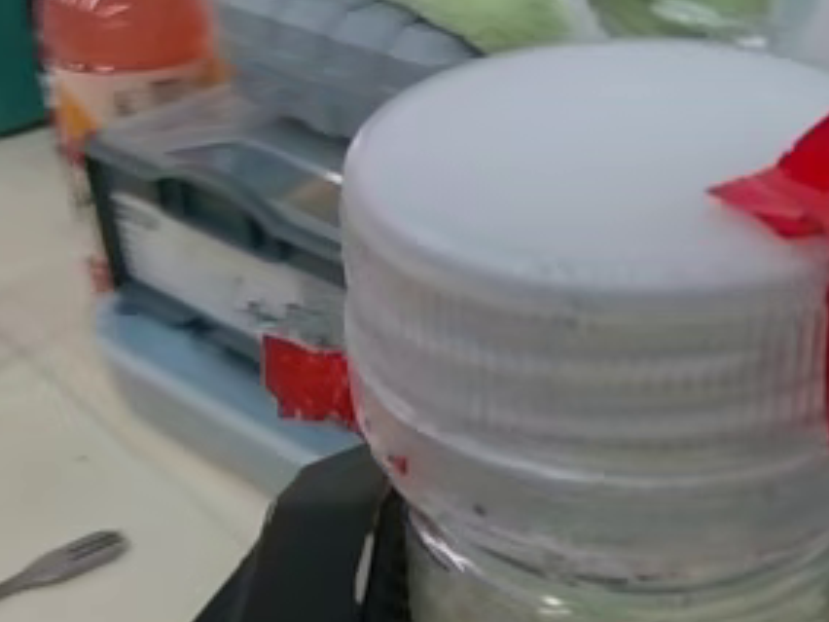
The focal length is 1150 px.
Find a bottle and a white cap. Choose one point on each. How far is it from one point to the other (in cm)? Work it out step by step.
Bottle: at (124, 21), depth ≈ 42.2 cm
White cap: at (591, 363), depth ≈ 5.8 cm
Offset in the image plane ≈ 19.7 cm
Depth offset = 42.2 - 5.8 = 36.4 cm
Total distance = √(offset in the image plane² + depth offset²) = √(19.7² + 36.4²) = 41.4 cm
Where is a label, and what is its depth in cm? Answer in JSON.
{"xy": [240, 290], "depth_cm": 37.4}
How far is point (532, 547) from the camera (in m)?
0.07
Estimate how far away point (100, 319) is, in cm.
41.9
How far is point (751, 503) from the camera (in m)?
0.06
